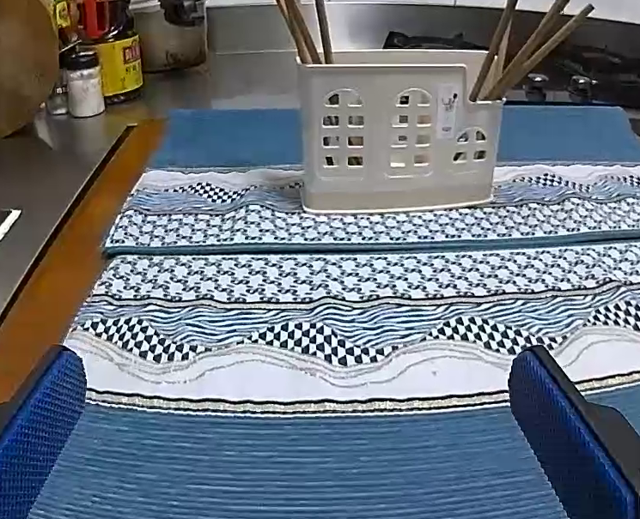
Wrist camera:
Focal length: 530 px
For this photo, is the pot at pixel (x=174, y=21) or the spot at pixel (x=417, y=331) closer to the camera?
[A] the spot at pixel (x=417, y=331)
[B] the pot at pixel (x=174, y=21)
[A] the spot at pixel (x=417, y=331)

For this photo, is the white utensil holder at pixel (x=399, y=141) or the spot at pixel (x=407, y=395) closer to the camera?
[A] the white utensil holder at pixel (x=399, y=141)
[B] the spot at pixel (x=407, y=395)
[B] the spot at pixel (x=407, y=395)

For this photo, is the spot at pixel (x=534, y=470) or the spot at pixel (x=292, y=312) closer to the camera?
[A] the spot at pixel (x=292, y=312)
[B] the spot at pixel (x=534, y=470)
[B] the spot at pixel (x=534, y=470)

For this photo, is the spot at pixel (x=448, y=319) or the spot at pixel (x=125, y=32) closer to the camera?
[A] the spot at pixel (x=125, y=32)
[B] the spot at pixel (x=448, y=319)
[B] the spot at pixel (x=448, y=319)

Checking: how far is the spot at pixel (x=187, y=283) from my camera right now?
[A] 10.4 centimeters
[B] 82.1 centimeters
[C] 20.7 centimeters
[D] 41.3 centimeters
[D] 41.3 centimeters

